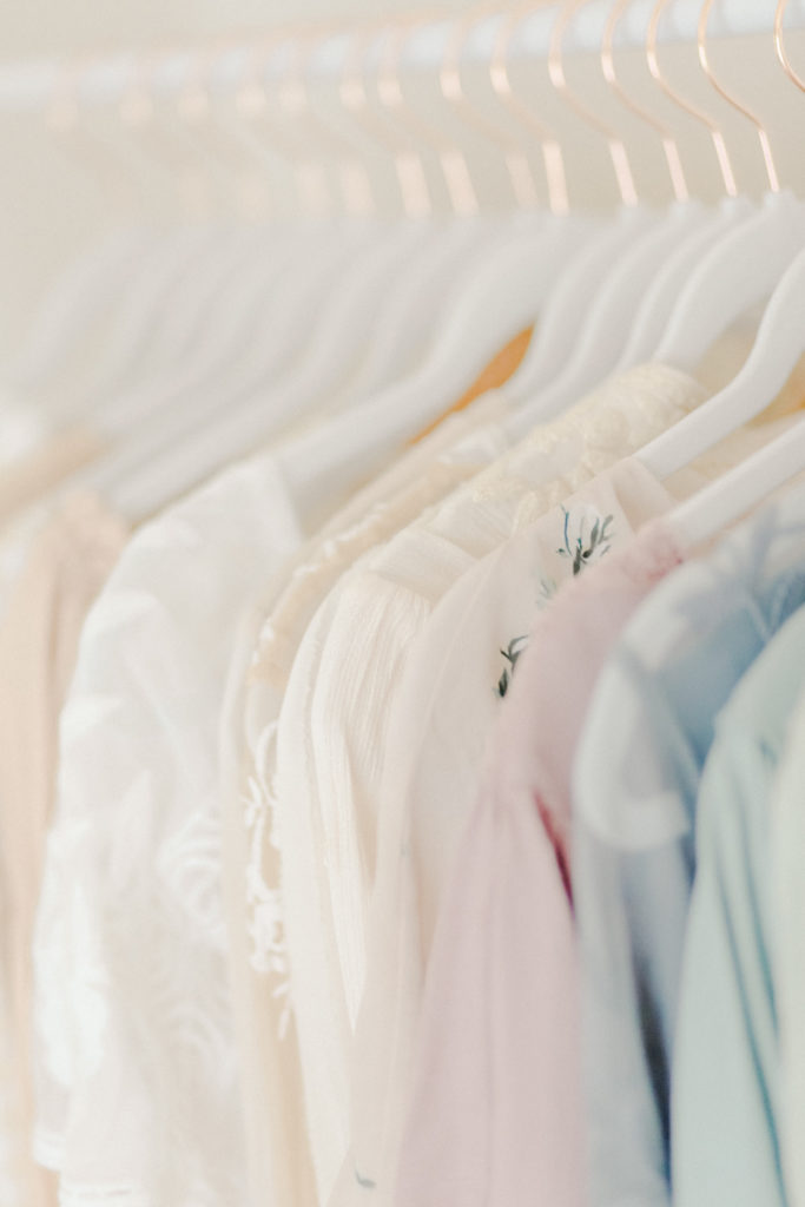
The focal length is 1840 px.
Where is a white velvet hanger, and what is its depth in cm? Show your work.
Pixel: (244, 328)
Edges: (113, 436), (357, 231)
Span in pixels = √((357 - 113)² + (436 - 231)²) = 319 px
Actual span ≈ 17.6 cm
Depth = focal length · actual span / span in pixels = 1840 · 17.6 / 319 = 101.5 cm
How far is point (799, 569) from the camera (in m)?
0.70
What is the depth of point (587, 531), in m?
0.74
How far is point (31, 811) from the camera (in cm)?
84.8
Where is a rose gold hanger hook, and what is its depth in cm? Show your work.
Pixel: (479, 117)
Edges: (449, 38), (529, 206)
Span in pixels = √((529 - 449)² + (206 - 38)²) = 186 px
Actual span ≈ 9.7 cm
Depth = focal length · actual span / span in pixels = 1840 · 9.7 / 186 = 96.0 cm
